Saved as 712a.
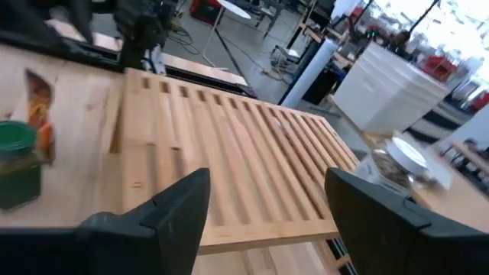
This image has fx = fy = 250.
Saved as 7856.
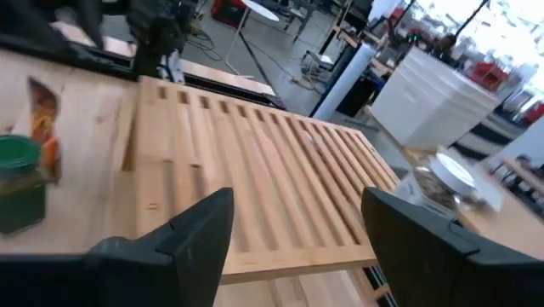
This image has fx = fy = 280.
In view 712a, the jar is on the left.
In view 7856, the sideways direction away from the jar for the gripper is right.
